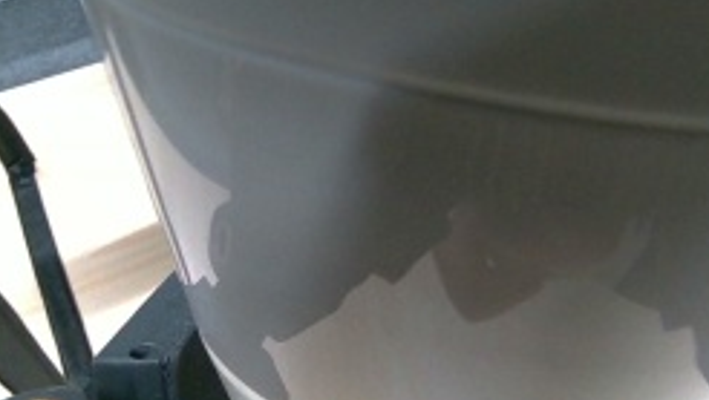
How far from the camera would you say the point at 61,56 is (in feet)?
5.467

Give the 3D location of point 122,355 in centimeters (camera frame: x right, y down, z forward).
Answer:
(-2.7, 1.8, 7.3)

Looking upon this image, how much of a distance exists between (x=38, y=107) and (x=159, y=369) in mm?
452

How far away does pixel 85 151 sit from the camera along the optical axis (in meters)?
0.430

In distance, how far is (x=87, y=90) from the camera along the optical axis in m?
0.477

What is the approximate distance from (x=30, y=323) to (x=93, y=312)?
0.104 feet

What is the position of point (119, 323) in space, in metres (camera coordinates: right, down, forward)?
(-0.123, 0.066, 0.335)

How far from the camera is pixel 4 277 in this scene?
1.174ft

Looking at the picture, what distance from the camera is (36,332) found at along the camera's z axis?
333 mm

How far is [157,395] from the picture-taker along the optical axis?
0.072m

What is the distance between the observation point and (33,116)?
0.459m

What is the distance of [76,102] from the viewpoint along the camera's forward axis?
18.39 inches

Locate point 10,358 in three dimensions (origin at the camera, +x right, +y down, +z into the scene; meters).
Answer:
(-0.102, 0.047, 0.189)

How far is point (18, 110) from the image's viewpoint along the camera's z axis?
1.523 feet
